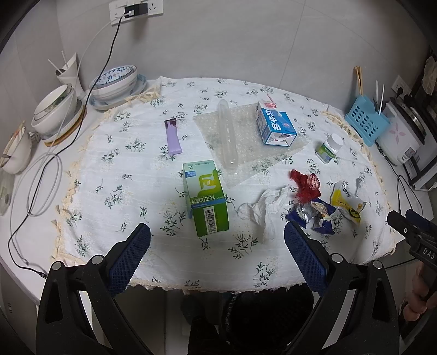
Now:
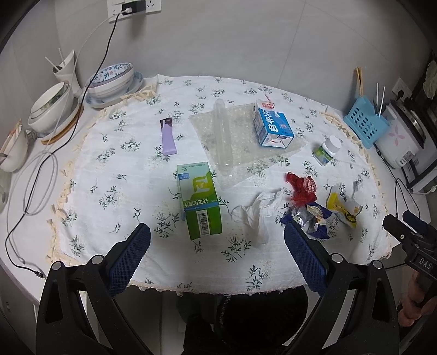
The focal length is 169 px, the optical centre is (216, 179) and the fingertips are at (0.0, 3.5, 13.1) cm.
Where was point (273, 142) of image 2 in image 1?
[276, 141]
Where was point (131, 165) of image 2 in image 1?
[137, 164]
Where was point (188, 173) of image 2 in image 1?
[195, 171]
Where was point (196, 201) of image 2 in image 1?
[203, 198]
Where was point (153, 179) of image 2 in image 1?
[160, 178]
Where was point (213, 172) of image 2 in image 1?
[218, 171]
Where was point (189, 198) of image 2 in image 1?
[196, 196]
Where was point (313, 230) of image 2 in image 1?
[318, 225]
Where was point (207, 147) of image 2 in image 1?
[212, 146]
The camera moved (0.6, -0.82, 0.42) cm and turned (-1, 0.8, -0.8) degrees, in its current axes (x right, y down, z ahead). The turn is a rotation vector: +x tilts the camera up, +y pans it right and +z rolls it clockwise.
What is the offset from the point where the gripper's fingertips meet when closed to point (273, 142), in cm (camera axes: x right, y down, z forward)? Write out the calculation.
In image 1: (276, 141)
Lens distortion: small
Without the rotation = (276, 141) rotated by (1, -0.8, 0.8) degrees = (274, 139)
Disparity in y = 139 − 142 = -3 px, too small to triangulate
Depth ≈ 33.0 cm
Right of the camera ≈ 11.7 cm
Down from the camera ≈ -7.7 cm
From the fingertips = (right, down, depth) − fingertips = (11.7, -7.7, 33.0) − (0.0, 3.5, 13.1) = (11.7, -11.2, 19.9) cm
Between the fingers? no
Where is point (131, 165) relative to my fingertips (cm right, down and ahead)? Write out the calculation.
In image 1: (137, 164)
Lens distortion: small
Without the rotation = (137, 164) rotated by (1, -0.8, 0.8) degrees = (134, 160)
Disparity in y = 160 − 165 = -5 px, too small to triangulate
Depth ≈ 29.1 cm
Right of the camera ≈ -16.2 cm
Down from the camera ≈ -2.8 cm
From the fingertips = (right, down, depth) − fingertips = (-16.2, -2.8, 29.1) − (0.0, 3.5, 13.1) = (-16.2, -6.3, 16.0) cm
Between the fingers? no
